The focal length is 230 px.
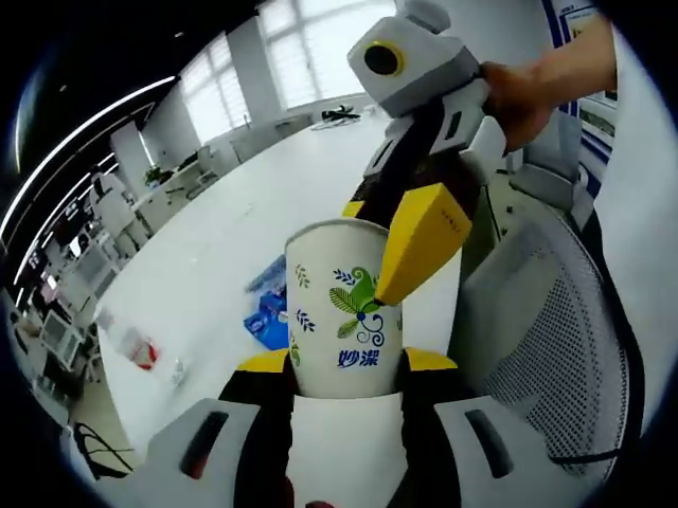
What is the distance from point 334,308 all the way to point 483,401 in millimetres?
69

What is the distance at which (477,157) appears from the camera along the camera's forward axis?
74 mm

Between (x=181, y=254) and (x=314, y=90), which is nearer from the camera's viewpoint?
(x=181, y=254)

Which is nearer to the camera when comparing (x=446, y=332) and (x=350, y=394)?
(x=350, y=394)

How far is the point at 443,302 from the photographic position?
0.280 metres

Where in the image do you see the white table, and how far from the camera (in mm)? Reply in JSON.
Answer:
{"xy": [212, 243], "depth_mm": 536}

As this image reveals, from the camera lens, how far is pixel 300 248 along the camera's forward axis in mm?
106

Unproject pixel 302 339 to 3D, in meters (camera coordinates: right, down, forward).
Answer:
(-0.019, 0.037, 0.090)

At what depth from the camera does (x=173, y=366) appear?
268mm

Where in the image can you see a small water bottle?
(132, 344)

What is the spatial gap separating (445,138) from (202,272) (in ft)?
1.763

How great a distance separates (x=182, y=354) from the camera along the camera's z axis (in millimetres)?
288

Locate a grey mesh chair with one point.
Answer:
(540, 327)

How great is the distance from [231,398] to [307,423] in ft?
0.642

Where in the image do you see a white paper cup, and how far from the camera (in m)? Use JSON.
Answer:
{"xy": [344, 307], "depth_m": 0.090}

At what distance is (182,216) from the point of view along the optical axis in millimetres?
803

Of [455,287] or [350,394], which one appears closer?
[350,394]

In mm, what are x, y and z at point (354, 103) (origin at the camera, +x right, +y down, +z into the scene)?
(84, -1705, 2150)

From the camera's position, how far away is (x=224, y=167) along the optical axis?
2.907m

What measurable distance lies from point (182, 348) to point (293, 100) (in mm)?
3056

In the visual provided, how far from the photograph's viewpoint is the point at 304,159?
2.932ft
